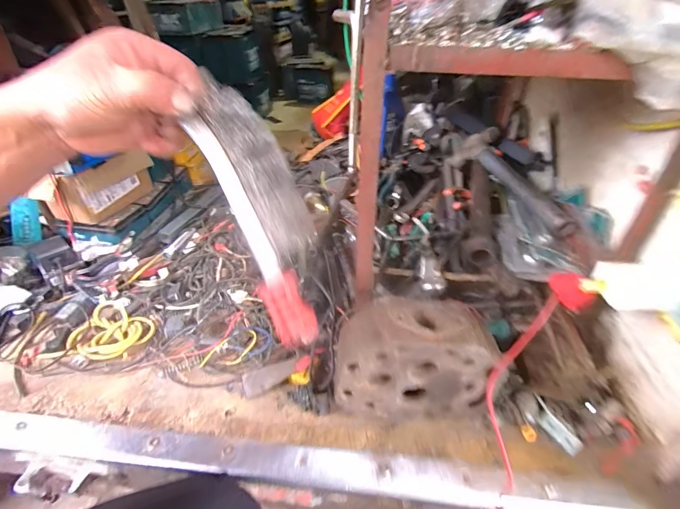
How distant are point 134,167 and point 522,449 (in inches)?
33.53

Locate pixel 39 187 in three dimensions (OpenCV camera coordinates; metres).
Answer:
(-0.531, -0.119, 0.630)

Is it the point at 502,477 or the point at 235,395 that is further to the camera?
the point at 235,395

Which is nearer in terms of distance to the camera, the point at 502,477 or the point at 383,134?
the point at 502,477

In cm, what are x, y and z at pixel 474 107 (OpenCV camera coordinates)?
(37.6, -41.1, 99.1)

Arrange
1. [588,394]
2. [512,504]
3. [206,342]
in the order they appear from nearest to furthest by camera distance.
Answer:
[512,504], [588,394], [206,342]

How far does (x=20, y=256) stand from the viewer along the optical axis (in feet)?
2.275

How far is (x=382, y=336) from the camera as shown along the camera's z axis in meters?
0.409

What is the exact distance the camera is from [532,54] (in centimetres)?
35.2

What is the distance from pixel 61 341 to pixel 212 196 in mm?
474

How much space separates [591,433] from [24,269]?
1014 millimetres

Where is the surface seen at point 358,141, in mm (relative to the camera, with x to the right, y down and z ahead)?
(23, -137, 430)

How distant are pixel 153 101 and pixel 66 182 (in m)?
0.571

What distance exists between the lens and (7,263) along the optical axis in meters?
0.678

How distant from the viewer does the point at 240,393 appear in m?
0.528

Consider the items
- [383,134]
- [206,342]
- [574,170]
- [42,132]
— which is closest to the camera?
[42,132]

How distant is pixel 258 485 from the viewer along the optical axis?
46.4 cm

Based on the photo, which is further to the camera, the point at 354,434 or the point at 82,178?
the point at 82,178

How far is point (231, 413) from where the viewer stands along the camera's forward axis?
503 millimetres

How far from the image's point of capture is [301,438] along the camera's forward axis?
18.90 inches

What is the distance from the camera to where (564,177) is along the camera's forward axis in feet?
2.249

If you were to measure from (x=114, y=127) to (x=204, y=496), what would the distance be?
0.337 metres

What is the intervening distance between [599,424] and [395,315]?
31.8 centimetres
